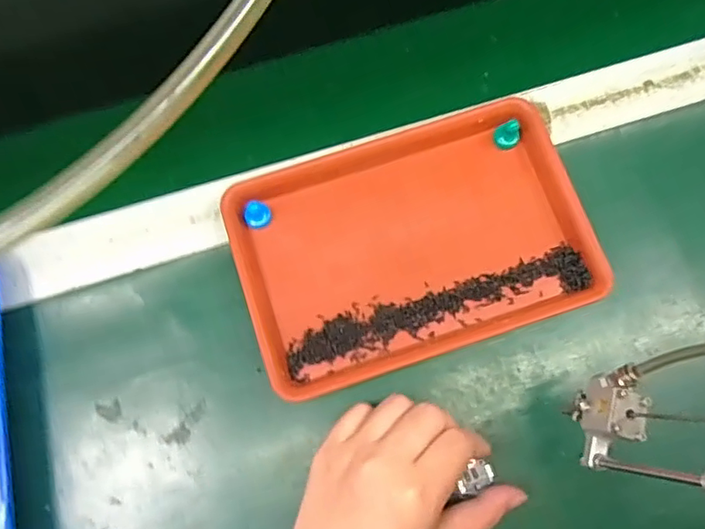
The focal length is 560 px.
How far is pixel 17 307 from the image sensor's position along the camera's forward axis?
394 mm

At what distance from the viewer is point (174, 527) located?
35.6cm

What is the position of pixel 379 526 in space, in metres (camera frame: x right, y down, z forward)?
(0.014, 0.135, 0.290)

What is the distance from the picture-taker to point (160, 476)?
364mm

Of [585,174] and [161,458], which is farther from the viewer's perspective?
[585,174]

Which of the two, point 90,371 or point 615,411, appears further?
point 90,371

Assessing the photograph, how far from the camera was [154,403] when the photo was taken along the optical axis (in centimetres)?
38.0

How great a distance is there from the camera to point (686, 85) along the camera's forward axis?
432 millimetres

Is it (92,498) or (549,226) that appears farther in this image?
(549,226)

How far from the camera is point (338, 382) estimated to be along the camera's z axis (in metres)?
0.370

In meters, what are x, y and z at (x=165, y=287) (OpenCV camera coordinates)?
(-0.133, 0.016, 0.399)

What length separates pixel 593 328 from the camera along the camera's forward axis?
388 millimetres

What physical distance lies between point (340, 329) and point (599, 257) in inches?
7.19

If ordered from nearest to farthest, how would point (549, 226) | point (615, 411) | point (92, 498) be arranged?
1. point (615, 411)
2. point (92, 498)
3. point (549, 226)

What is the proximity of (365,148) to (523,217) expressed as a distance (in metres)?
0.125

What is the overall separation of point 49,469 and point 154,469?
7.0 cm

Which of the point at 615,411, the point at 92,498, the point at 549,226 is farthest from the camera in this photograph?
the point at 549,226

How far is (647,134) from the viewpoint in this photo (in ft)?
1.400

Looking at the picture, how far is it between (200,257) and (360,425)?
16.9 cm

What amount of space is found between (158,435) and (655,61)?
46.2 centimetres

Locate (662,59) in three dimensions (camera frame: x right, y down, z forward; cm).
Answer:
(24.3, -16.0, 43.9)

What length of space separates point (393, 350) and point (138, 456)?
0.182 m

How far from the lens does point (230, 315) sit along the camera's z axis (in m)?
0.394
